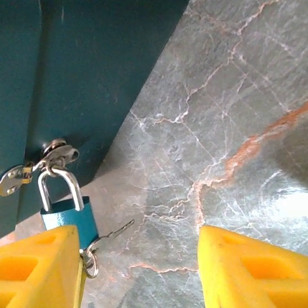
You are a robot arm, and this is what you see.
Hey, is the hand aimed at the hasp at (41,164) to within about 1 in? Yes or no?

no

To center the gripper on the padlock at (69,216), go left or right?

left

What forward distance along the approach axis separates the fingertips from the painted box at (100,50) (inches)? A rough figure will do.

approx. 1 in

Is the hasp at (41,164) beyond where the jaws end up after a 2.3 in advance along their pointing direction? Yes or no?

no

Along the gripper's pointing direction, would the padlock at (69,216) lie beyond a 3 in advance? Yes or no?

no

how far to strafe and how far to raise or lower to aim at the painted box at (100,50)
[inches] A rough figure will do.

1 in left and 2 in up

